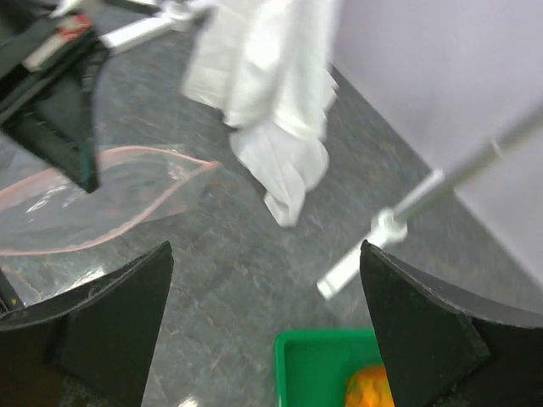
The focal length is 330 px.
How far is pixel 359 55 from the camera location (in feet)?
2.284

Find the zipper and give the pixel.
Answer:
(125, 150)

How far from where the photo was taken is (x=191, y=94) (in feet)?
1.249

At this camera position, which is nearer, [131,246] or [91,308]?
[91,308]

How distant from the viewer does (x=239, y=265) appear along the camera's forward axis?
0.500m

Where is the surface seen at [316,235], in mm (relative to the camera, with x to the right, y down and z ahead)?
(78, 52, 555)

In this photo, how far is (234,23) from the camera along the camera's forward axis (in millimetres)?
307

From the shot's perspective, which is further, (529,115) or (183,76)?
(183,76)

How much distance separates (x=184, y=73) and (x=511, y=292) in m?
0.739

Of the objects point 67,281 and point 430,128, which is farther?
point 430,128

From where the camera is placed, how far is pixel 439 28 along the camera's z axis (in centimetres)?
55.6

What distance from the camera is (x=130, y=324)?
103 mm

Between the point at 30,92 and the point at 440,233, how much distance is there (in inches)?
25.57

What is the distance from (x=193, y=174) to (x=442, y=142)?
48.9 centimetres

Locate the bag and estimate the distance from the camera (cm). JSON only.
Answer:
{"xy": [51, 204], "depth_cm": 45.9}

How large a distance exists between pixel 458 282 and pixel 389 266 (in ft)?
1.913

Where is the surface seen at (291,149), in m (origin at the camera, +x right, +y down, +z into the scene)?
(0.037, -0.094, 0.571)

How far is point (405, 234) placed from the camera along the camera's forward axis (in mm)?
568

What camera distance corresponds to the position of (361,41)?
67.8 centimetres
